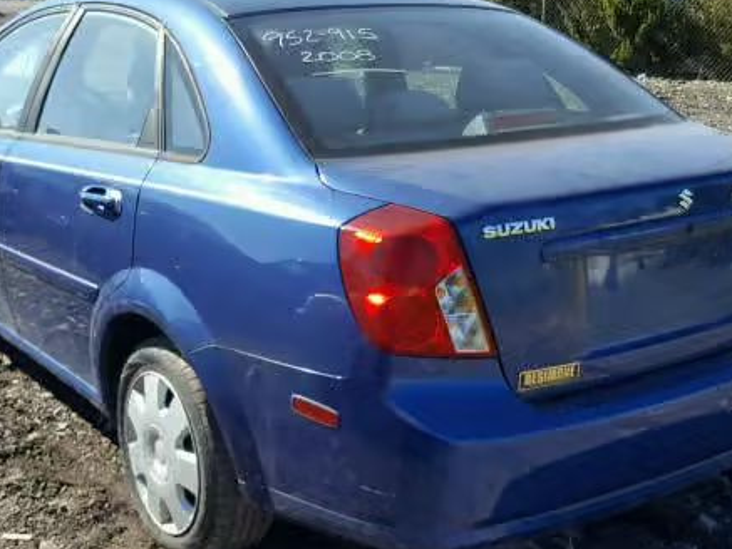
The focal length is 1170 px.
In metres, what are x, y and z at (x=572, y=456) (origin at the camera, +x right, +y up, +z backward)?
(0.49, -0.43, -2.76)

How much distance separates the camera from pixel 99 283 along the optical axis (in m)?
3.58

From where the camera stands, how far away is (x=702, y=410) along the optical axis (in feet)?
9.85

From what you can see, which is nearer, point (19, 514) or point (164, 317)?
point (164, 317)

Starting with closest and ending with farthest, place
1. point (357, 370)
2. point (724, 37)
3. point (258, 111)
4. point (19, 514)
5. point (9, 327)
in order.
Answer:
point (357, 370) → point (258, 111) → point (19, 514) → point (9, 327) → point (724, 37)

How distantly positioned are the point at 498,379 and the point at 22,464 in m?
2.17

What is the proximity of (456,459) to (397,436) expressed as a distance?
0.14 metres

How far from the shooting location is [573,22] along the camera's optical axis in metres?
20.5

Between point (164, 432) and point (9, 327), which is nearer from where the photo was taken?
point (164, 432)

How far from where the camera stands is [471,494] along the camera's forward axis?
2.66 m

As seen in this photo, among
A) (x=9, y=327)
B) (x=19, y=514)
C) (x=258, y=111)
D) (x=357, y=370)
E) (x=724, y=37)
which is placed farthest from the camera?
(x=724, y=37)

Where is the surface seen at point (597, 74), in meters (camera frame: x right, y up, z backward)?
(0.78, 0.68, -3.97)

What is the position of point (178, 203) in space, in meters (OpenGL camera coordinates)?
(-0.52, 0.20, -3.24)

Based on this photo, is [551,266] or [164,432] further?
[164,432]

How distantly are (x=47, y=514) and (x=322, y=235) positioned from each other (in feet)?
5.40

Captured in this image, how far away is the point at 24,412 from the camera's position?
15.2ft

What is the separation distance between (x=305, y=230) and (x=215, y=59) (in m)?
0.82

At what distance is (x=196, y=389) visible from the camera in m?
3.18

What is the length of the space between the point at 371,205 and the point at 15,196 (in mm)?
1851

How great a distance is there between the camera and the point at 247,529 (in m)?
3.28

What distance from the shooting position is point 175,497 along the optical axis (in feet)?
11.2

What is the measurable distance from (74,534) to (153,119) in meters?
1.33

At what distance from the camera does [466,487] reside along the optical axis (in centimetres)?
265
